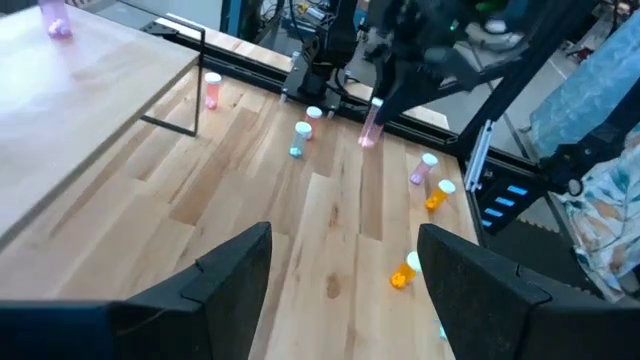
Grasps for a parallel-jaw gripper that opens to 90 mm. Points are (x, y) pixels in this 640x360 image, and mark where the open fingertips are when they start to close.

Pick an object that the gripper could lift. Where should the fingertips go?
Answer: [[287, 136], [311, 144]]

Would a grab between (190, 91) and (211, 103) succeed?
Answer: No

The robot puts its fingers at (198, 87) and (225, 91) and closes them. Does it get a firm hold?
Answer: Yes

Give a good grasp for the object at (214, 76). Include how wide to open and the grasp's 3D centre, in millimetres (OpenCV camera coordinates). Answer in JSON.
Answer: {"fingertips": [[198, 89], [224, 93]], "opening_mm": 46, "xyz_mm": [-202, -167, 592]}

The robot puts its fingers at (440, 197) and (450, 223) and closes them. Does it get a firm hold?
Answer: No

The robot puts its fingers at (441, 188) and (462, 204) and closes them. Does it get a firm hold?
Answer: No

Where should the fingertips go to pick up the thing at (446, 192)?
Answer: [[427, 188], [449, 205]]

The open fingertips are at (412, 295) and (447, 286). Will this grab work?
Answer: No

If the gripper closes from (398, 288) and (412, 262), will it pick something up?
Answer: Yes

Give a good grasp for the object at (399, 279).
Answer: [[392, 263], [416, 283]]

